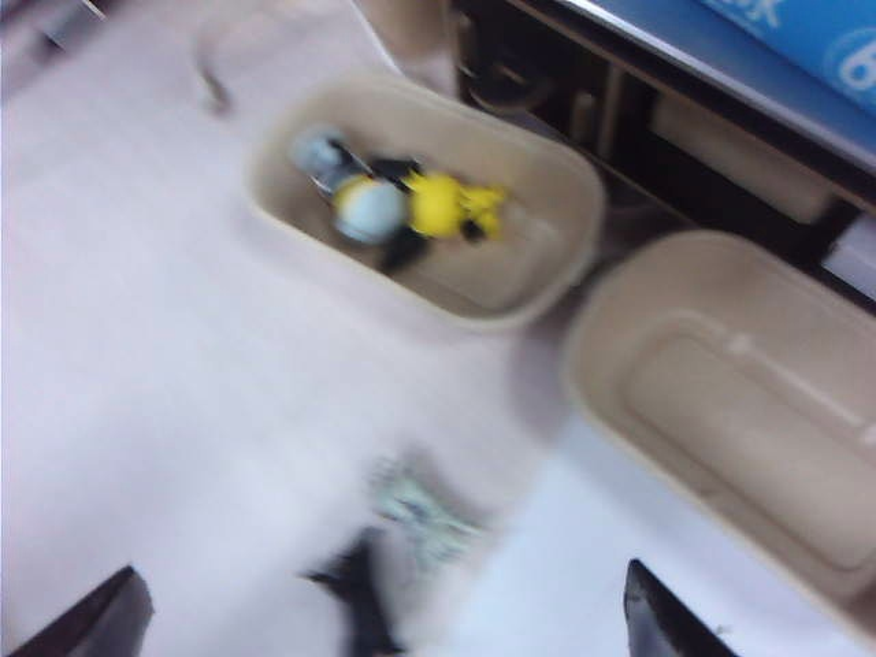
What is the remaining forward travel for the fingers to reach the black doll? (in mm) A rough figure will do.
112 millimetres

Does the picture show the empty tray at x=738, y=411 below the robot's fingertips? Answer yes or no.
no

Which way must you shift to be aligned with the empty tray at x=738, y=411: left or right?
right

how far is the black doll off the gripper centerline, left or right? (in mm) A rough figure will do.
32 millimetres left

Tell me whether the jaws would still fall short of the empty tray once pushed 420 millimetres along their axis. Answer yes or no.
no

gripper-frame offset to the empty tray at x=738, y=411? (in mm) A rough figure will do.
144 millimetres right, then 107 millimetres down, then 173 millimetres forward

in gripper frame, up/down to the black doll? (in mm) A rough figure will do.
164 millimetres down

